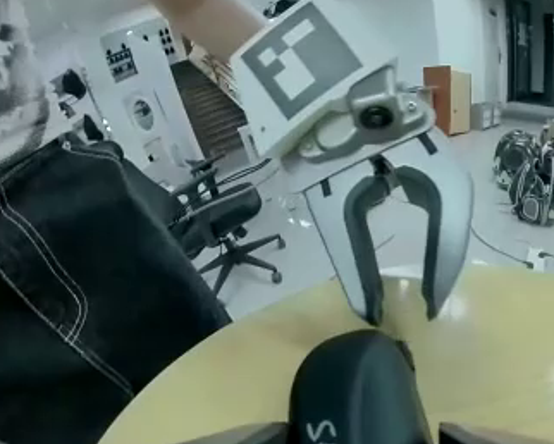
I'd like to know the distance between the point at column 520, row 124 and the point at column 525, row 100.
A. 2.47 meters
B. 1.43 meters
B
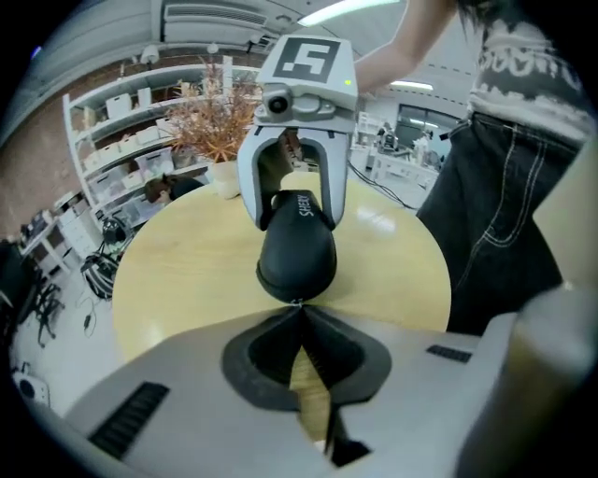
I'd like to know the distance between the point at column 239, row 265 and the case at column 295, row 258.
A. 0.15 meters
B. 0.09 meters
B
